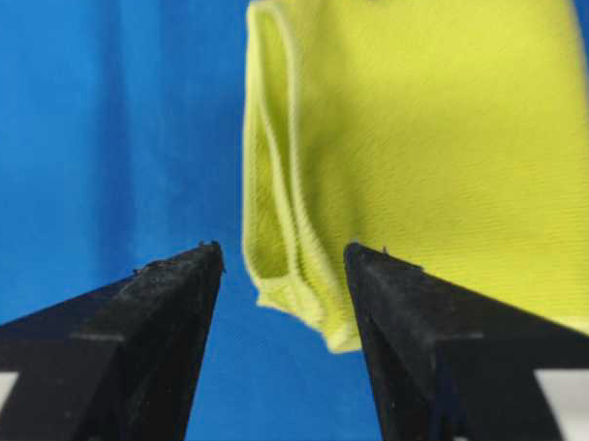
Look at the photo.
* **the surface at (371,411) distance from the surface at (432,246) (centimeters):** 7.5
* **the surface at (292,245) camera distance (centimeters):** 24.8
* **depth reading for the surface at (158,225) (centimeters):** 28.1
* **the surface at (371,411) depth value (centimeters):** 26.7
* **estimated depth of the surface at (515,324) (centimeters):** 9.4
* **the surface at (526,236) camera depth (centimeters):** 26.2
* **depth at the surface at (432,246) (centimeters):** 26.2
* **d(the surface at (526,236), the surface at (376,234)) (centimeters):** 6.3
